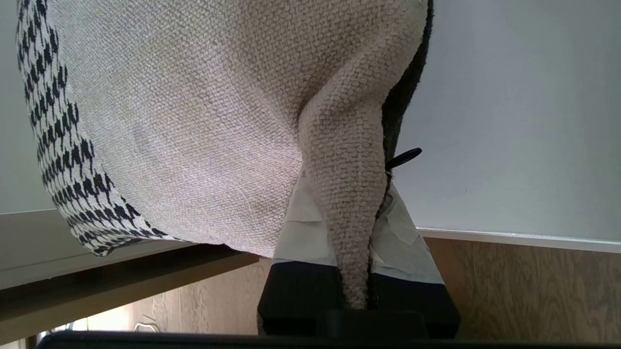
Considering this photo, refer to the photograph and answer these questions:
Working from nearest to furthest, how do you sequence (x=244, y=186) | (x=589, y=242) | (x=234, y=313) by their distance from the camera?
(x=244, y=186), (x=589, y=242), (x=234, y=313)

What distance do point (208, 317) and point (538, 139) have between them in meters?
1.31

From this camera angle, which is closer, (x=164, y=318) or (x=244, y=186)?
(x=244, y=186)

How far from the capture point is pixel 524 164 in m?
0.49

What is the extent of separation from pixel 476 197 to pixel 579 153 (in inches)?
6.01

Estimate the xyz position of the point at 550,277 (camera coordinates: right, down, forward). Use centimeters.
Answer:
(40.8, 17.4, 53.8)

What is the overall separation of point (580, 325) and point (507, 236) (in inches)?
7.52

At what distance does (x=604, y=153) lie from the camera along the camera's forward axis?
0.42 metres

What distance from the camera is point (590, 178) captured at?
1.434 ft

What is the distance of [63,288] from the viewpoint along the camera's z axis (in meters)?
0.62

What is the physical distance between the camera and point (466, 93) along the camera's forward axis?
20.81 inches

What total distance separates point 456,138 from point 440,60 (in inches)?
5.53

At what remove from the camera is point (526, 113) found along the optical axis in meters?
0.48

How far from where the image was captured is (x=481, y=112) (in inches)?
20.44

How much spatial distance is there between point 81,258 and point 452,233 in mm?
649

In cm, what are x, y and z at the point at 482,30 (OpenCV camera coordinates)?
(27.3, -23.4, 50.2)

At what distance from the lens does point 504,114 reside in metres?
0.50

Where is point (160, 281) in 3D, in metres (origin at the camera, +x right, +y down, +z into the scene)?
(-0.377, 0.262, 0.774)

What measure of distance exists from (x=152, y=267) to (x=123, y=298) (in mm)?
86

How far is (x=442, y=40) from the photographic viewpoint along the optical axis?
54.2cm

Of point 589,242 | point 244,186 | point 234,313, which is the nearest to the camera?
point 244,186

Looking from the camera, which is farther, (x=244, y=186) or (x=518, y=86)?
(x=518, y=86)

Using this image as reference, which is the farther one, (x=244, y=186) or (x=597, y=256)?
(x=597, y=256)
